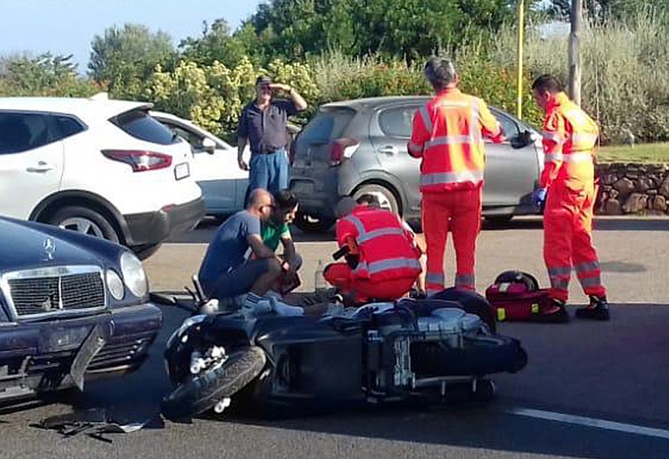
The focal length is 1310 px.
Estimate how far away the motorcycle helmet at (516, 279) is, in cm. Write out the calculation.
Opposite edges: (495, 278), (539, 286)
True span ~ 32.8 cm
Span in the image = sqrt((539 - 495)**2 + (286 - 278)**2) = 45 px
Distance from the camera = focal length * true span / span in the image = 1310 * 32.8 / 45 = 954.8 cm
